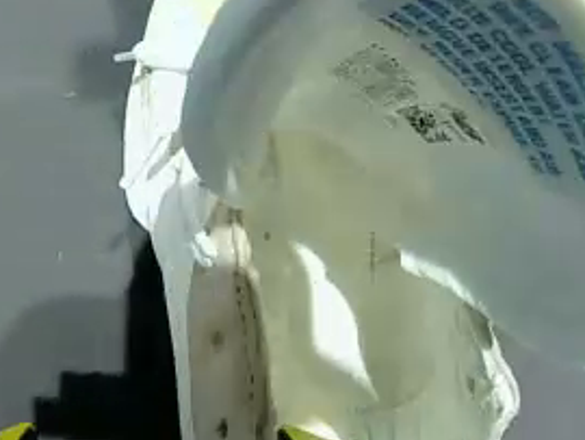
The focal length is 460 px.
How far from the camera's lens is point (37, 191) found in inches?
6.68

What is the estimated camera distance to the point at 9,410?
0.147 metres

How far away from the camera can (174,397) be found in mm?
168

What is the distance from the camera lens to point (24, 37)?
0.600 ft

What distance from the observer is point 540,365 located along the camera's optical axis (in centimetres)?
22.0

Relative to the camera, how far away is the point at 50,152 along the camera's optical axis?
175mm

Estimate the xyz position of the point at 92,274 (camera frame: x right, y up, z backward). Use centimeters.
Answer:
(-7.9, -2.1, -16.9)

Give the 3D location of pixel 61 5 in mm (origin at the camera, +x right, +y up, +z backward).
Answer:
(-108, 112, -192)

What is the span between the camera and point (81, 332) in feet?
0.534

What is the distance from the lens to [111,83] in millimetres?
189

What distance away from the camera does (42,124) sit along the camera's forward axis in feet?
0.579

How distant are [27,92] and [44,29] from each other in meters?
0.037

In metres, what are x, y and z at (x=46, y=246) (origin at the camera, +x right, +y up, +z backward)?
(-0.098, -0.009, -0.166)
